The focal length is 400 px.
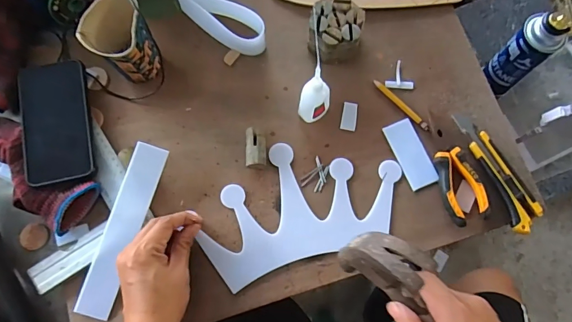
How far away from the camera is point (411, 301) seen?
35.4 cm

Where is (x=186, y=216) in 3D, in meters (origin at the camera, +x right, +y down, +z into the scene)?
(-0.113, 0.064, 0.457)

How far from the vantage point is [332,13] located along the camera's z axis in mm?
519

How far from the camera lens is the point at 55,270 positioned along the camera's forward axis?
47.0cm

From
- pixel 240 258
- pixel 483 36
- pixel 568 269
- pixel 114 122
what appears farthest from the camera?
pixel 568 269

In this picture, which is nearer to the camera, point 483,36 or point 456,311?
point 456,311

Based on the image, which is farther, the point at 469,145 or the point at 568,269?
the point at 568,269

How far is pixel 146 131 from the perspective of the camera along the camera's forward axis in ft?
1.734

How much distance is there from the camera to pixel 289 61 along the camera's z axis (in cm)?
55.9

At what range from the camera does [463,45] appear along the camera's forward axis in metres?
0.560

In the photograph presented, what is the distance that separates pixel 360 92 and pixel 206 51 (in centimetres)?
22.0

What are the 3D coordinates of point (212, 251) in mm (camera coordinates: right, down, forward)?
(-89, 110, 482)

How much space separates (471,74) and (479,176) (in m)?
0.151

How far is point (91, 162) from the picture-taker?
1.628ft

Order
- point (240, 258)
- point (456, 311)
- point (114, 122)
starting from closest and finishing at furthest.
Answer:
point (456, 311)
point (240, 258)
point (114, 122)

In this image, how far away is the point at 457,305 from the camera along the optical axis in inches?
12.54

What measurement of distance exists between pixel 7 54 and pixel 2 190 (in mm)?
181

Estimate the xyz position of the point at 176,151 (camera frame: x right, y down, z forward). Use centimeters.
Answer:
(-14.2, -1.2, 52.1)

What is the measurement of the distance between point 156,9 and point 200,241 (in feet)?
1.113

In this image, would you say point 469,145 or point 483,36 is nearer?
point 469,145

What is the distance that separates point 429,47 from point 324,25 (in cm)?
16.0

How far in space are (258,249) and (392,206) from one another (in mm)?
177

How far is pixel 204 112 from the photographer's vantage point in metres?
0.539
